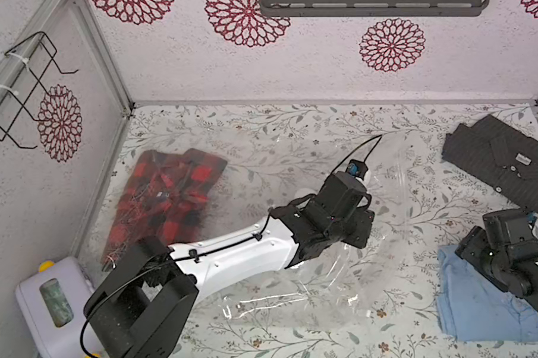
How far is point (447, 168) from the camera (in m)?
1.097
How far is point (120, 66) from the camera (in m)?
1.171
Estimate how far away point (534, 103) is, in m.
1.269
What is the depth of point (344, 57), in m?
1.175
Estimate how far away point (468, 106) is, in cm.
123.7
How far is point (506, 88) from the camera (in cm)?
125.6
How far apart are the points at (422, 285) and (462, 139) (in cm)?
41.6
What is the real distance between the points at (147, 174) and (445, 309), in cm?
72.5
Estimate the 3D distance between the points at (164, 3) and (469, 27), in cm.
74.5
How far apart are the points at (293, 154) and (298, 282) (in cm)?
34.4
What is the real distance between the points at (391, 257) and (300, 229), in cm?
39.6
